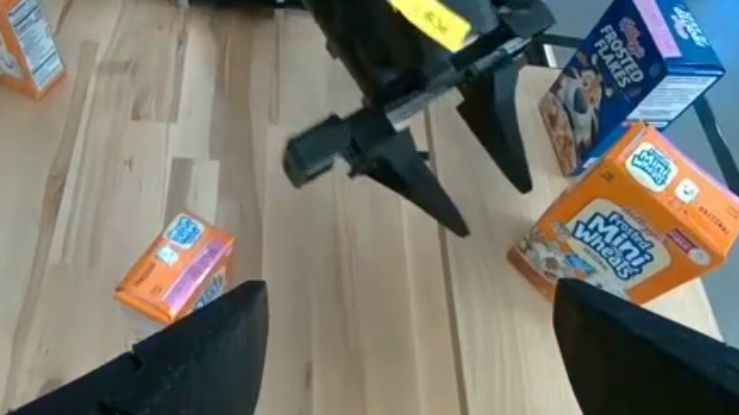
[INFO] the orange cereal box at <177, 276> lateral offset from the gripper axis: 13 cm left.
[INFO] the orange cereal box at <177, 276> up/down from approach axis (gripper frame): 11 cm down.
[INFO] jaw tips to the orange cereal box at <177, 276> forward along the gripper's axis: 21 cm.
